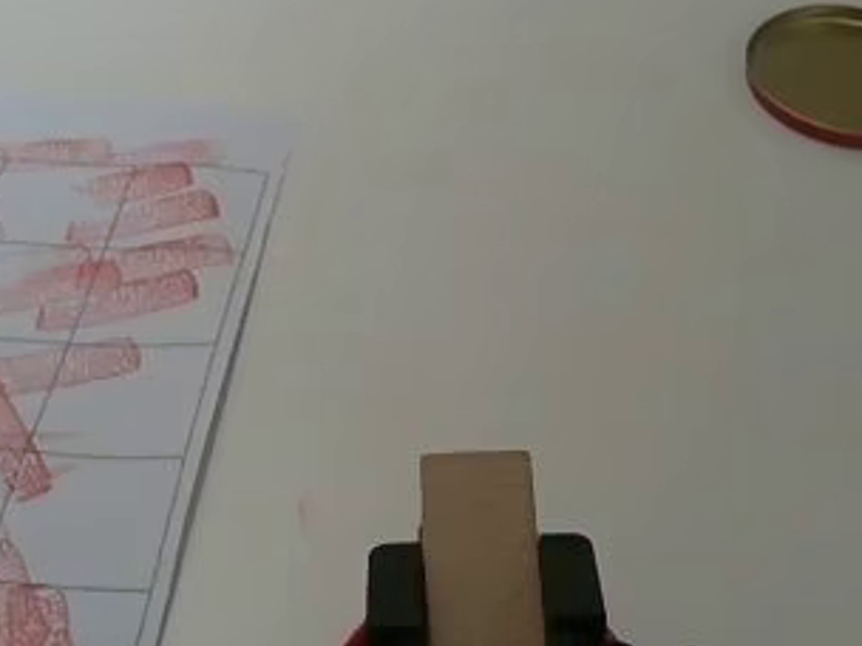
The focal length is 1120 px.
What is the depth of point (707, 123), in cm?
34.1
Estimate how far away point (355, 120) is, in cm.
33.9
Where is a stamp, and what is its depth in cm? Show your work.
Pixel: (483, 619)
Endpoints: (426, 619), (542, 615)
Apparent span = √((542 - 426)² + (619 - 615)²) = 116 px
Physical span ≈ 1.7 cm
Distance = focal length · physical span / apparent span = 1120 · 1.7 / 116 = 16.4 cm
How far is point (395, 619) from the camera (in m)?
0.16
